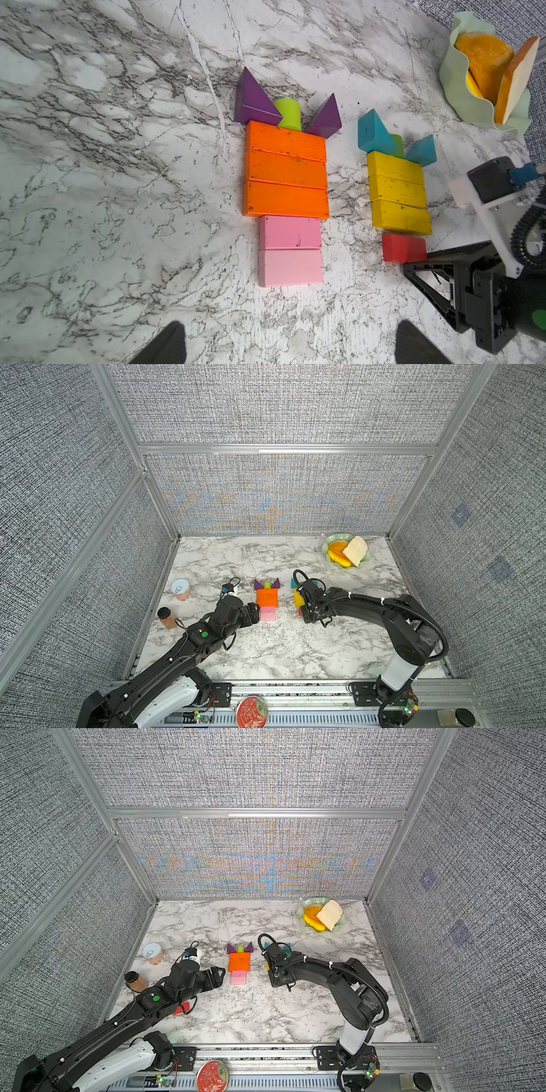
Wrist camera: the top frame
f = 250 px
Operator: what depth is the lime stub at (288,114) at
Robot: 26.7 cm
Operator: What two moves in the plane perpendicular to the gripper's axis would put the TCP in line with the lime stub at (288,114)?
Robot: Right by 0.4 cm, then up by 3.2 cm
